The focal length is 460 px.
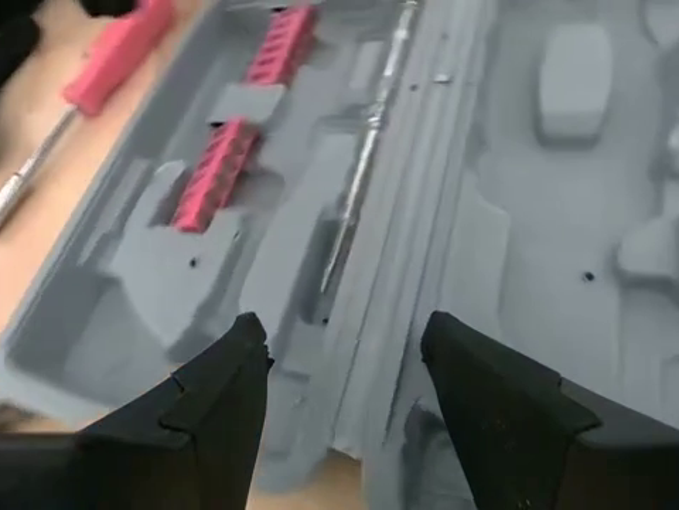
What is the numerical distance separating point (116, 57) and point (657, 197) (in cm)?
26.1

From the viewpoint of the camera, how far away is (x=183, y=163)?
0.188 m

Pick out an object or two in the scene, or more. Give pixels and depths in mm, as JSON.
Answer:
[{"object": "metal rod", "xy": [371, 128], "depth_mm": 171}]

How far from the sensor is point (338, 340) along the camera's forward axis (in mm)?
121

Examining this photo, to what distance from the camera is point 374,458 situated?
0.354 feet

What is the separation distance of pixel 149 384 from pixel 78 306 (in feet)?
0.154

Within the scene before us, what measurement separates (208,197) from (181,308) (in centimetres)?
4.5

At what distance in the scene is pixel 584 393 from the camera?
0.070 m

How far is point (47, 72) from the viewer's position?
27.9 cm

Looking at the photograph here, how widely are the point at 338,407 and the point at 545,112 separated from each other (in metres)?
0.116

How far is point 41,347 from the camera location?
0.159m

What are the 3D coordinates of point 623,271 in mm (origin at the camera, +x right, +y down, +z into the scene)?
(76, 4, 126)

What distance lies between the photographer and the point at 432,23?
177 millimetres

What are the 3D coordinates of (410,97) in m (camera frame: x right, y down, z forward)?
(0.024, -0.054, 0.160)

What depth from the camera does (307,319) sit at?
0.470 feet

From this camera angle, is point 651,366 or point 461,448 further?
point 651,366

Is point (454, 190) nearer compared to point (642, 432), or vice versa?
point (642, 432)
